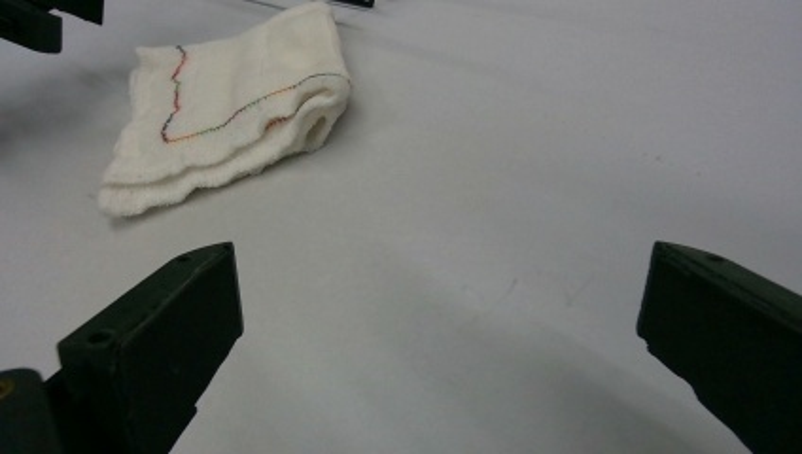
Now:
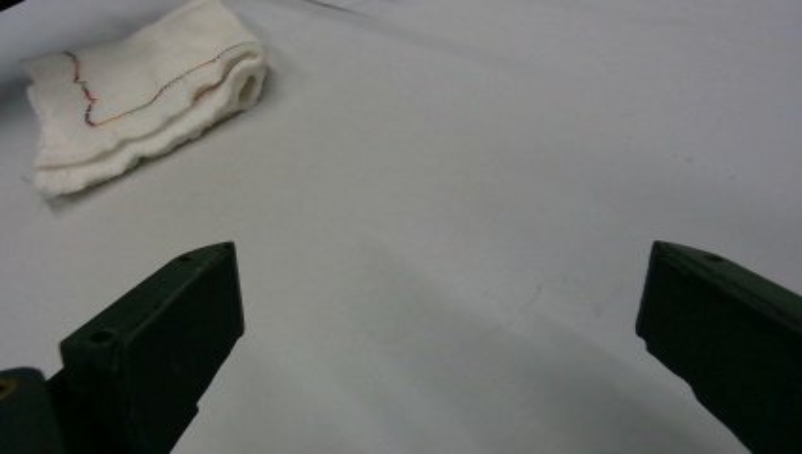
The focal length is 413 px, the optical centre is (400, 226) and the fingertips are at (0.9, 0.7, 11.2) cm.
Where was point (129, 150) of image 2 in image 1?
[191, 179]
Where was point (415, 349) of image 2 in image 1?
[399, 340]
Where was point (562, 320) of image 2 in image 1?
[536, 310]
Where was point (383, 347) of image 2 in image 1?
[370, 340]
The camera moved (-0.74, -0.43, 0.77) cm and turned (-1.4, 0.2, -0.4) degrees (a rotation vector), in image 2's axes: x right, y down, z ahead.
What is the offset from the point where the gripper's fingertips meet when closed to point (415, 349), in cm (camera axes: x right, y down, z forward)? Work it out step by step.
In image 1: (399, 340)
Lens distortion: small
Corrected for the turn = (399, 340) rotated by (1.4, -0.2, 0.4) degrees = (397, 329)
Disparity in y = 329 - 349 = -20 px
Pixels from centre = 329 - 226 = 103 px
Depth = (focal length * move down - pixels from centre * move ahead) / disparity = (413 * (-0.43) - 103 * 0.77) / (-20) = (-177.59 - 79.31) / (-20) = -256.9 / (-20) = 12.8 cm
Right of the camera = (x - centre x) * depth / focal length = (415 - 400) * 12.8 / 413 = 0.5 cm
Down from the camera = (y - centre y) * depth / focal length = (349 - 226) * 12.8 / 413 = 3.8 cm
Offset = (right, down, depth) - fingertips = (0.5, 3.8, 12.8) - (0.9, 0.7, 11.2) = (-0.4, 3.1, 1.6) cm
If I closed now, would that point be between the fingertips? no
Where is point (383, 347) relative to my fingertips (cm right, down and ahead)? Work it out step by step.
In image 1: (370, 340)
Lens distortion: small
Corrected for the turn = (370, 340) rotated by (1.4, -0.2, 0.4) degrees = (368, 329)
Disparity in y = 329 - 347 = -18 px
Pixels from centre = 329 - 226 = 103 px
Depth = (focal length * move down - pixels from centre * move ahead) / disparity = (413 * (-0.43) - 103 * 0.77) / (-18) = (-177.59 - 79.31) / (-18) = -256.9 / (-18) = 14.3 cm
Right of the camera = (x - centre x) * depth / focal length = (383 - 400) * 14.3 / 413 = -0.6 cm
Down from the camera = (y - centre y) * depth / focal length = (347 - 226) * 14.3 / 413 = 4.2 cm
Offset = (right, down, depth) - fingertips = (-0.6, 4.2, 14.3) - (0.9, 0.7, 11.2) = (-1.5, 3.5, 3.1) cm
If I closed now, would that point be between the fingertips? no
